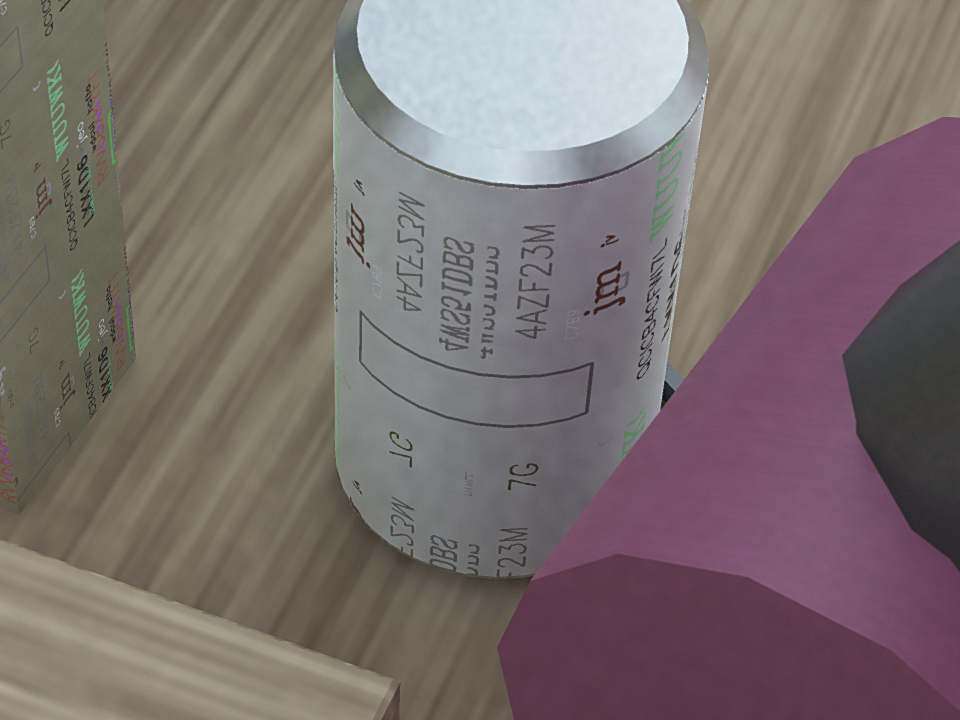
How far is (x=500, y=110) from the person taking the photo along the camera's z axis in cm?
45.0

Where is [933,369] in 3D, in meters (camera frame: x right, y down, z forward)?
(0.061, 0.001, 0.357)

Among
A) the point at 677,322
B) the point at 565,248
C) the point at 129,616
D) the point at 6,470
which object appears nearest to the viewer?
the point at 565,248

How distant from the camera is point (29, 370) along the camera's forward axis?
20.48 inches

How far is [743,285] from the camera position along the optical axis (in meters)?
0.59

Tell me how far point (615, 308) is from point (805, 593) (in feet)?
0.43

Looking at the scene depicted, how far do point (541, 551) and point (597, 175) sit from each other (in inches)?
4.18

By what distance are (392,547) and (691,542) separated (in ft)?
0.58

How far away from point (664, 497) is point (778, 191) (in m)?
0.25

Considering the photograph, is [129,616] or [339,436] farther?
[339,436]

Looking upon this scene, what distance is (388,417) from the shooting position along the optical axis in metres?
0.51

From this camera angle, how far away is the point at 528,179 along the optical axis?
44.5 centimetres

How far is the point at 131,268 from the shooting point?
0.59 meters

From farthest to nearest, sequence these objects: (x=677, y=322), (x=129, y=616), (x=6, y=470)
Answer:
(x=677, y=322) > (x=6, y=470) > (x=129, y=616)

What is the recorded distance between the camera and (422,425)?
1.641ft

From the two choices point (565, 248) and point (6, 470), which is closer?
point (565, 248)

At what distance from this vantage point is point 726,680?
37.4cm

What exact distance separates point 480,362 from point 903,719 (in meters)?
0.14

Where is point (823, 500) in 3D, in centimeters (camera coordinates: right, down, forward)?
(4.7, 1.9, 36.4)

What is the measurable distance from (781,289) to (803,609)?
0.07m

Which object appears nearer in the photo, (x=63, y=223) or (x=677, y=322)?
(x=63, y=223)

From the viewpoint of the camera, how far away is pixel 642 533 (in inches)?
14.57

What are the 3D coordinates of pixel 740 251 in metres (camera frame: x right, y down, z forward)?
(0.059, -0.024, 0.598)
